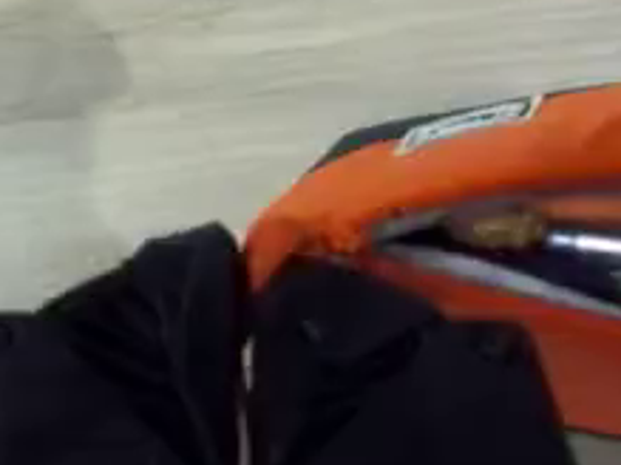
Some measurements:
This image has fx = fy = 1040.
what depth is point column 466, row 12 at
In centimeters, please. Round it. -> 32 cm.
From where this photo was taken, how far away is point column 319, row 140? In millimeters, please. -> 333 mm.
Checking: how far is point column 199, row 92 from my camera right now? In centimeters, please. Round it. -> 35 cm.
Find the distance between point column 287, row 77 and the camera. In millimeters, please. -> 338 mm.
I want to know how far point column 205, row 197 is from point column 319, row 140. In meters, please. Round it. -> 0.04 m.
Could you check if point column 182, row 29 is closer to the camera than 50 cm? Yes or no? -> Yes.
